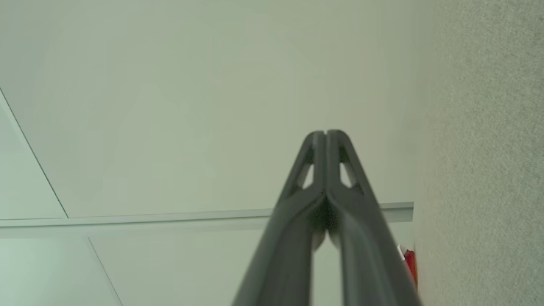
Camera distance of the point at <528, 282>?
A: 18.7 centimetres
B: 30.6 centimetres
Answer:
A
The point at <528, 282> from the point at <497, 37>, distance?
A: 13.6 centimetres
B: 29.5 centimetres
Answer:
A
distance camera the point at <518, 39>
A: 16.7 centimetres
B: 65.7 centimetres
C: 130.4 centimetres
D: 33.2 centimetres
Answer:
A
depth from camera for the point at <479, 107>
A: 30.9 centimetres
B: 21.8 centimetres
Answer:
B
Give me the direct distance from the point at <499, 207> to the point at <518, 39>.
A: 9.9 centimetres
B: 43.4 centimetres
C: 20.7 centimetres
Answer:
A
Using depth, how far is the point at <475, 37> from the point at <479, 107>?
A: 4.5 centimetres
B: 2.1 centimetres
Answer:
A
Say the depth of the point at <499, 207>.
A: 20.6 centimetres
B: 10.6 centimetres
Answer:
A
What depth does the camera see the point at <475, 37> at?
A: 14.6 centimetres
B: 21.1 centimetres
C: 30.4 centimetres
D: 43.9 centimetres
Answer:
B
